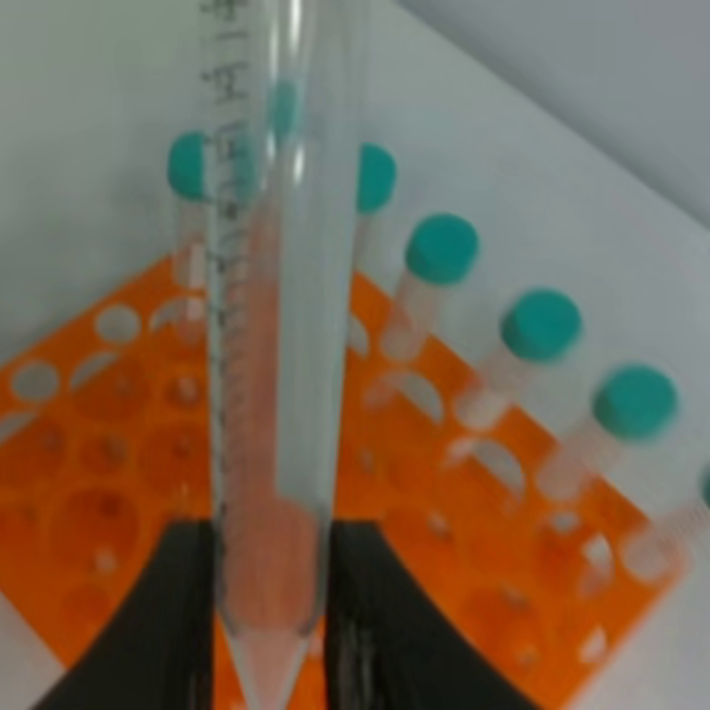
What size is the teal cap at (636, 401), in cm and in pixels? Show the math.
True span ≈ 2.2 cm
Edges: (608, 430), (663, 375)
Span in the image = √((663 - 608)² + (430 - 375)²) = 78 px
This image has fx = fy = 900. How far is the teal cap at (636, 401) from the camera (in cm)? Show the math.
Depth = focal length × true span / span in the image = 900 × 2.2 / 78 = 25.4 cm
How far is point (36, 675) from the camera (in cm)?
31.5
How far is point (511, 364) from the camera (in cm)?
27.9
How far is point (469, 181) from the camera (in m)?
0.45
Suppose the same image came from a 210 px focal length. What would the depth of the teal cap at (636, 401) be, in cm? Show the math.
Depth = focal length × true span / span in the image = 210 × 2.2 / 78 = 5.9 cm
